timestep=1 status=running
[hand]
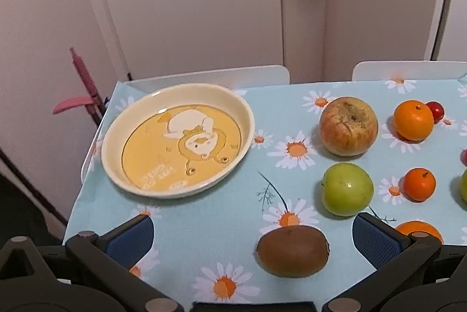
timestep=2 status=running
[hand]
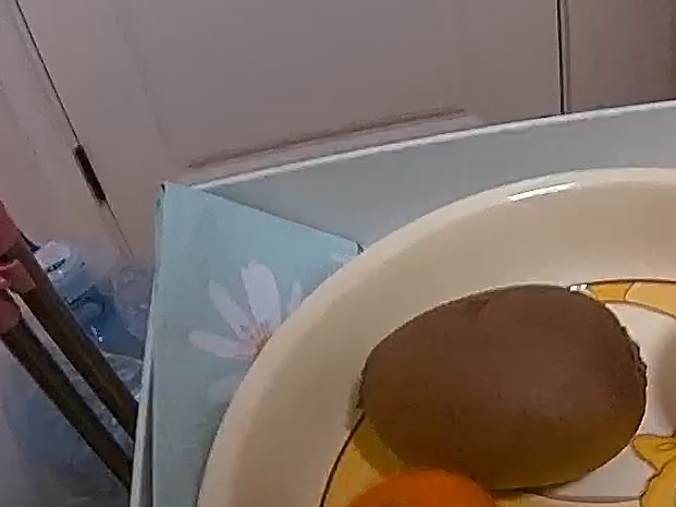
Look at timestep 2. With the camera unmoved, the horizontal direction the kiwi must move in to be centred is left.
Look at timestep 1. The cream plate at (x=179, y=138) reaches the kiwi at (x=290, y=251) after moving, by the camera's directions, 13.3cm to the right, 10.3cm down and 15.1cm back.
